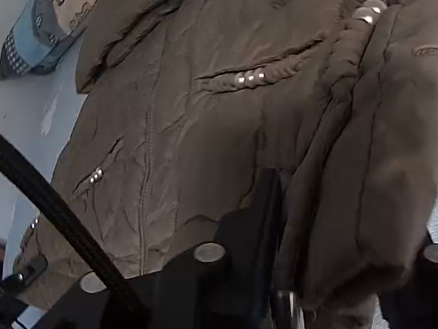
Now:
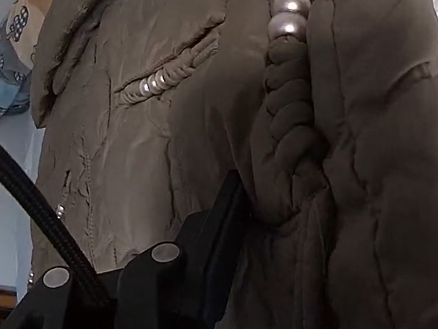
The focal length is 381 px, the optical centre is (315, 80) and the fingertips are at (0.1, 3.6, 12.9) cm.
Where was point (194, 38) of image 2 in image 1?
[301, 47]
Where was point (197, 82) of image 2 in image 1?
[297, 83]
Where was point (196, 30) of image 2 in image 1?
[305, 40]
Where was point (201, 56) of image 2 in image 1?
[305, 63]
